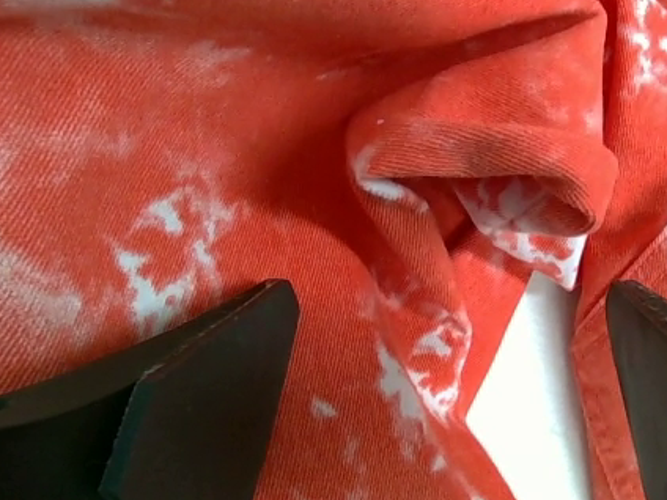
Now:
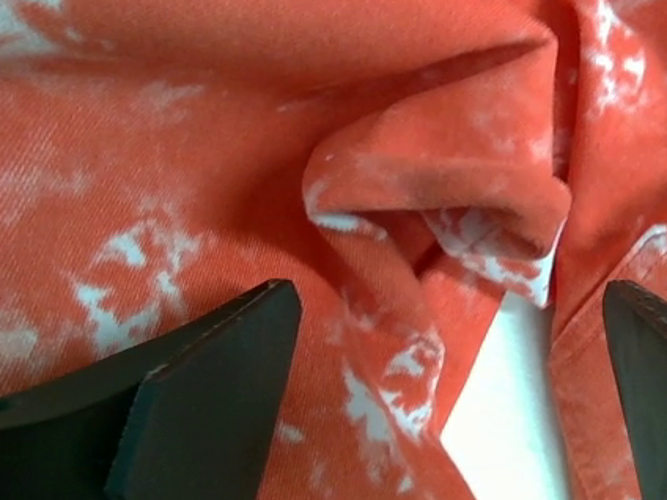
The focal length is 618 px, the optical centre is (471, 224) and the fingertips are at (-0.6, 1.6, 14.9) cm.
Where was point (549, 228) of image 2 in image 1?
[601, 200]
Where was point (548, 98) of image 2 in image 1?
[598, 69]
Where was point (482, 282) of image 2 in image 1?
[510, 262]
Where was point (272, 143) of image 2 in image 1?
[309, 113]
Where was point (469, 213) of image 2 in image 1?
[511, 186]
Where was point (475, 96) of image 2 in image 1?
[528, 65]
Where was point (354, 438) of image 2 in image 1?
[387, 414]
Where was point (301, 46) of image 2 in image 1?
[359, 7]
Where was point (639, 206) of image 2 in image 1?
out of view
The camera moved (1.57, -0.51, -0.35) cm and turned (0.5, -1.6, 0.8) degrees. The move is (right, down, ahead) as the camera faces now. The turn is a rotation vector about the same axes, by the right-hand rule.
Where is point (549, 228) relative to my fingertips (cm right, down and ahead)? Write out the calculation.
Same point in image 1: (601, 200)
Lens distortion: small
With the camera's turn undone = (601, 200) rotated by (-0.5, 1.6, -0.8) degrees = (619, 203)
Disparity in x = 619 - 549 = 70 px
Pixels from centre = 619 - 471 = 148 px
Depth = (focal length * move right - pixels from centre * move ahead) / disparity = (618 * 1.57 - 148 * (-0.35)) / 70 = (970.26 - (-51.8)) / 70 = 1022.06 / 70 = 14.6 cm
Right of the camera = (x - centre x) * depth / focal length = (549 - 471) * 14.6 / 618 = 1.8 cm
Down from the camera = (y - centre y) * depth / focal length = (228 - 224) * 14.6 / 618 = 0.1 cm
From the fingertips = (right, down, depth) - fingertips = (1.8, 0.1, 14.6) - (-0.6, 1.6, 14.9) = (2.4, -1.5, -0.3) cm
Between the fingers? maybe
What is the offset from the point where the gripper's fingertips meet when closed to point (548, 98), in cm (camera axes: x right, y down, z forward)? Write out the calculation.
Same point in image 1: (598, 69)
Lens distortion: small
With the camera's turn undone = (598, 69) rotated by (-0.5, 1.6, -0.8) degrees = (614, 72)
Disparity in x = 614 - 548 = 66 px
Pixels from centre = 614 - 471 = 143 px
Depth = (focal length * move right - pixels from centre * move ahead) / disparity = (618 * 1.57 - 143 * (-0.35)) / 66 = (970.26 - (-50.05)) / 66 = 1020.31 / 66 = 15.5 cm
Right of the camera = (x - centre x) * depth / focal length = (548 - 471) * 15.5 / 618 = 1.9 cm
Down from the camera = (y - centre y) * depth / focal length = (98 - 224) * 15.5 / 618 = -3.2 cm
From the fingertips = (right, down, depth) - fingertips = (1.9, -3.2, 15.5) - (-0.6, 1.6, 14.9) = (2.5, -4.8, 0.6) cm
Between the fingers? no
